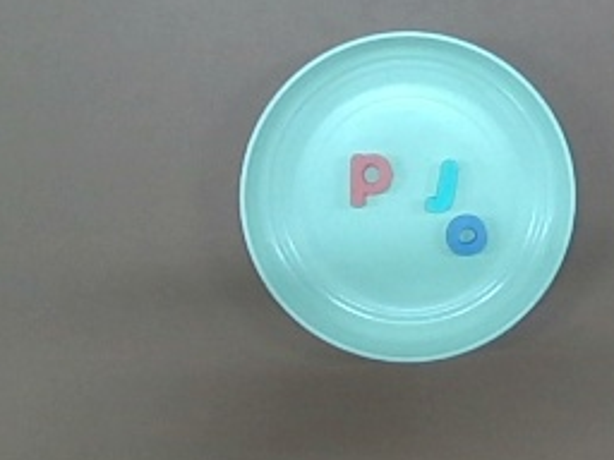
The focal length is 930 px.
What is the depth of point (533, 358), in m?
0.588
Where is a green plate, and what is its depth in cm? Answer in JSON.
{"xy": [406, 185], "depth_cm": 56.4}
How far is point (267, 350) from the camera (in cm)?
58.1
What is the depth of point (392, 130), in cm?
56.0
